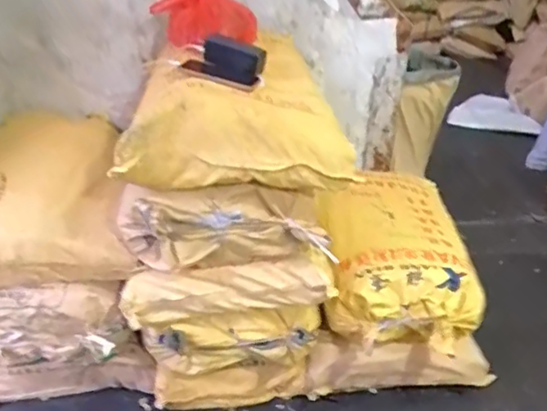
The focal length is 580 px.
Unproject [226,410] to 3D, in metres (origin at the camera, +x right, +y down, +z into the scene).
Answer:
(-0.111, 0.489, 1.394)

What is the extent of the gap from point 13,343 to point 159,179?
0.492 m

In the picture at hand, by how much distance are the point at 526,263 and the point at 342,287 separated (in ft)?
3.222

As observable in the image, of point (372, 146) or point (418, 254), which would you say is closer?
point (418, 254)

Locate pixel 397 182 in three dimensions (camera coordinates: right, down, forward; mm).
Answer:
(367, -66, 1725)

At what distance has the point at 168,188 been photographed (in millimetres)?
1121

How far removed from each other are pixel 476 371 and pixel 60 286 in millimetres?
1027

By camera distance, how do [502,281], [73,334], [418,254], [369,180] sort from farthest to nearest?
[502,281] > [369,180] > [418,254] > [73,334]

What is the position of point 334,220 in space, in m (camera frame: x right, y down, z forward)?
(0.176, 0.044, 1.680)

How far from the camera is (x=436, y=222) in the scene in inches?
62.67

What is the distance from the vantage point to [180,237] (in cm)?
117.6

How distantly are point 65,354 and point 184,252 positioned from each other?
0.367m

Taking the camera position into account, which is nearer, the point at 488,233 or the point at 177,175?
the point at 177,175

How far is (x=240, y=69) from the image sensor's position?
1219 mm

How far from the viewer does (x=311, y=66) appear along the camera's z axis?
170.0cm

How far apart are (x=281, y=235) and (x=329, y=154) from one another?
20.6 centimetres

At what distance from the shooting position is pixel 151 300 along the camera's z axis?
125.4 cm

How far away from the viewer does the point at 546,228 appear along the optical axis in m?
2.215

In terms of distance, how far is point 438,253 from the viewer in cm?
143.6

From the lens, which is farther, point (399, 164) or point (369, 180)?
point (399, 164)

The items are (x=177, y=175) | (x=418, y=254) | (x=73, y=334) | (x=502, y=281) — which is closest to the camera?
(x=177, y=175)

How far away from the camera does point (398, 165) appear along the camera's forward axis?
205.1cm

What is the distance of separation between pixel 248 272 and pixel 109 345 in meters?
0.329
